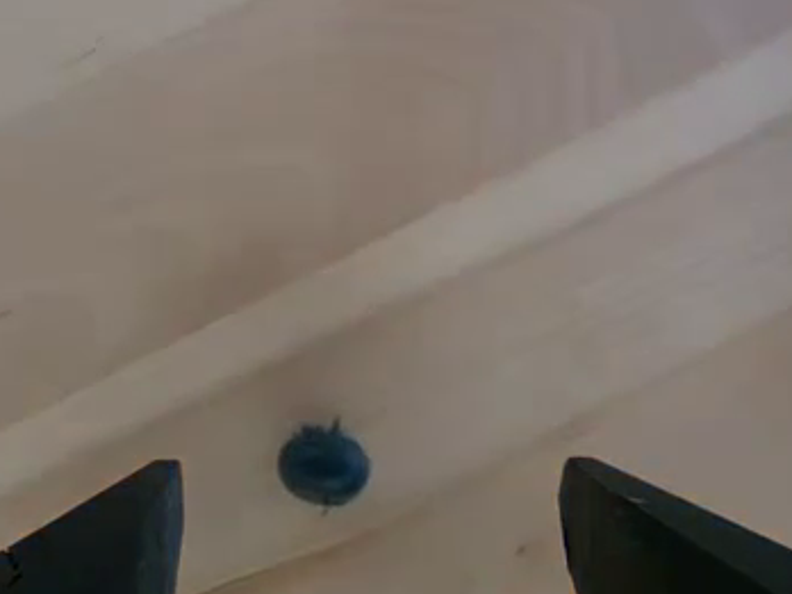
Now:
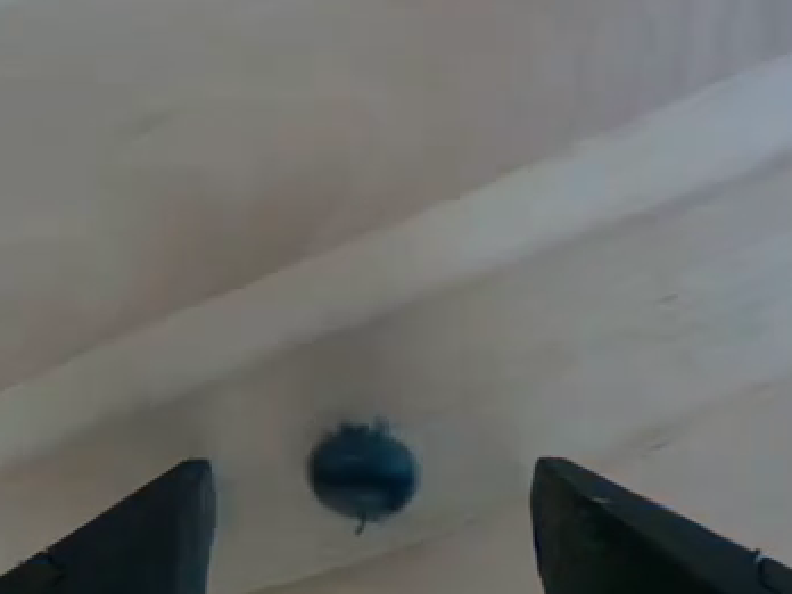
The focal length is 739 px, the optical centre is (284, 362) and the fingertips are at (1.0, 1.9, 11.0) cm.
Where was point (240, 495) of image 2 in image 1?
[213, 492]
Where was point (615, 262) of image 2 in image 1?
[528, 278]
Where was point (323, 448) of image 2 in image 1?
[289, 448]
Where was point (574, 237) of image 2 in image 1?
[491, 259]
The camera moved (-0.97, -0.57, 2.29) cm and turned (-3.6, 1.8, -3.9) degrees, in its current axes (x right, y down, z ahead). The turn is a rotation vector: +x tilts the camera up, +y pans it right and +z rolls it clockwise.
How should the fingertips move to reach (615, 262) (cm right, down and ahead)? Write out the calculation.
Same point in image 1: (528, 278)
Lens distortion: small
Without the rotation = (528, 278) rotated by (3.6, -1.8, 3.9) degrees = (511, 248)
Disparity in x = 511 - 615 = -104 px
Pixels from centre = 511 - 284 = 227 px
Depth = (focal length × move right - pixels from centre × move ahead) / disparity = (739 × (-0.97) - 227 × 2.29) / (-104) = (-716.83 - 519.83) / (-104) = -1236.66 / (-104) = 11.9 cm
Right of the camera = (x - centre x) × depth / focal length = (615 - 284) × 11.9 / 739 = 5.3 cm
Down from the camera = (y - centre y) × depth / focal length = (262 - 362) × 11.9 / 739 = -1.6 cm
From the fingertips = (right, down, depth) - fingertips = (5.3, -1.6, 11.9) - (1.0, 1.9, 11.0) = (4.3, -3.5, 0.9) cm
Is that point where the fingertips would close? no
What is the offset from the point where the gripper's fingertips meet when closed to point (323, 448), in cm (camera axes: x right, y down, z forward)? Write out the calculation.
Same point in image 1: (289, 448)
Lens distortion: small
Without the rotation = (289, 448) rotated by (3.6, -1.8, 3.9) degrees = (262, 401)
Disparity in x = 262 - 323 = -61 px
Pixels from centre = 262 - 284 = -22 px
Depth = (focal length × move right - pixels from centre × move ahead) / disparity = (739 × (-0.97) - (-22) × 2.29) / (-61) = (-716.83 - (-50.38)) / (-61) = -666.45 / (-61) = 10.9 cm
Right of the camera = (x - centre x) × depth / focal length = (323 - 284) × 10.9 / 739 = 0.6 cm
Down from the camera = (y - centre y) × depth / focal length = (448 - 362) × 10.9 / 739 = 1.3 cm
From the fingertips = (right, down, depth) - fingertips = (0.6, 1.3, 10.9) - (1.0, 1.9, 11.0) = (-0.4, -0.6, -0.1) cm
Is that point where the fingertips would close? yes
